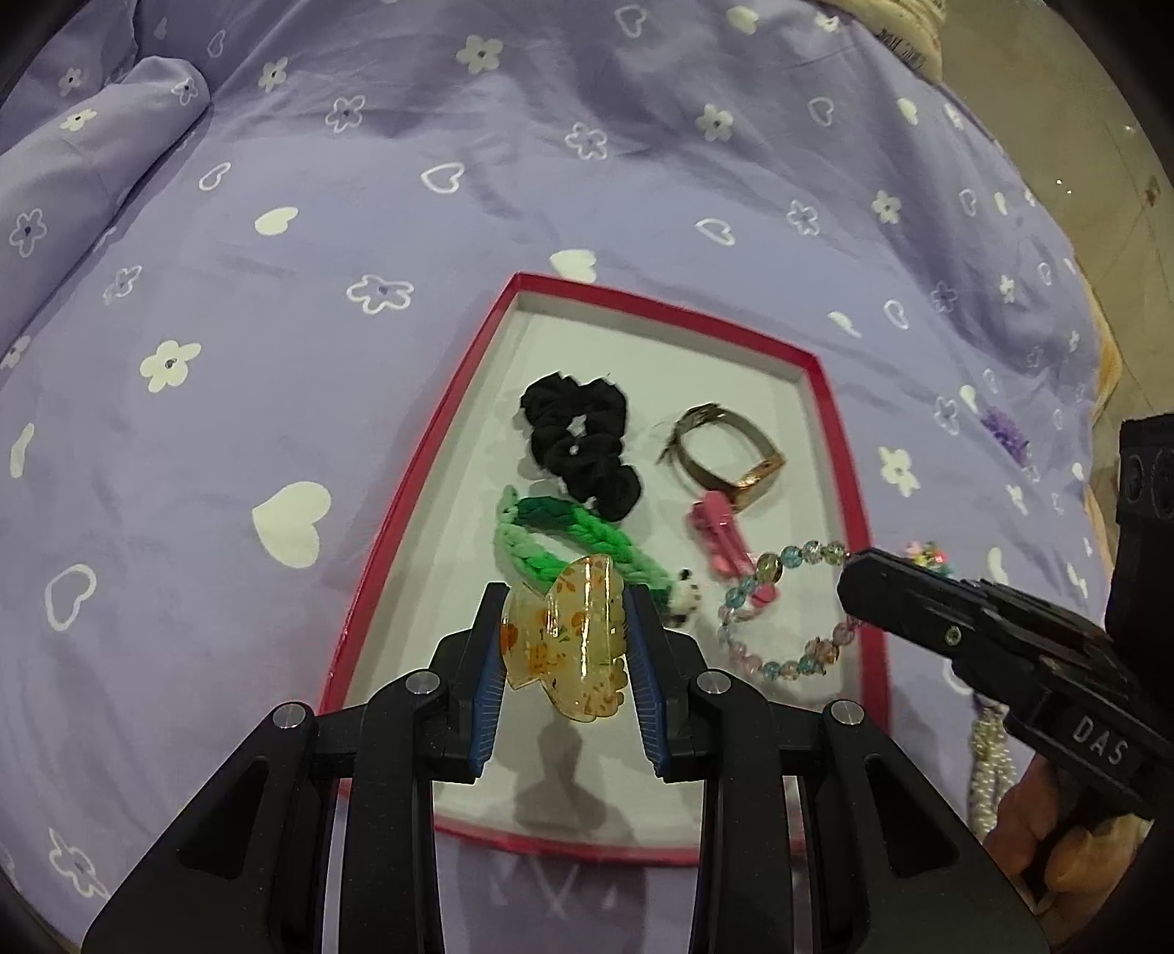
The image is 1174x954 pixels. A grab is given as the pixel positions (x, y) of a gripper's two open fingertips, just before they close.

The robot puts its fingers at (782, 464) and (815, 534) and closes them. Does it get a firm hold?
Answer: No

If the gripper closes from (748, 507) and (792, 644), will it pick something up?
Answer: Yes

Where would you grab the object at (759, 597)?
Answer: [[751, 530], [762, 621]]

